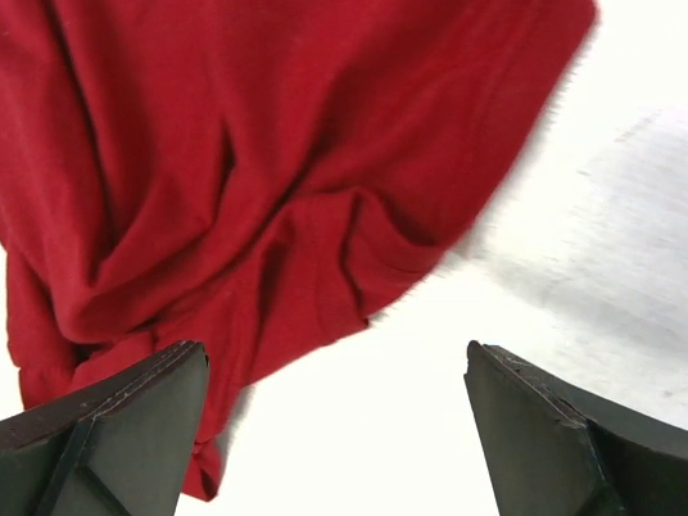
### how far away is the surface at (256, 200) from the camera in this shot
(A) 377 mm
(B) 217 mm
(B) 217 mm

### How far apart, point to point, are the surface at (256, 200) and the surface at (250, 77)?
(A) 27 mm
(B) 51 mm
(B) 51 mm

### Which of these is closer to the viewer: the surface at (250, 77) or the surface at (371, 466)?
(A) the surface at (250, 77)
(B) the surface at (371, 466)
(A) the surface at (250, 77)

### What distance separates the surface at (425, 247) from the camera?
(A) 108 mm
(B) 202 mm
(B) 202 mm

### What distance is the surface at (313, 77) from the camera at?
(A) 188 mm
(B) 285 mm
(A) 188 mm

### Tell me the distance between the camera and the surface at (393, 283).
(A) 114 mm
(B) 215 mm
(B) 215 mm

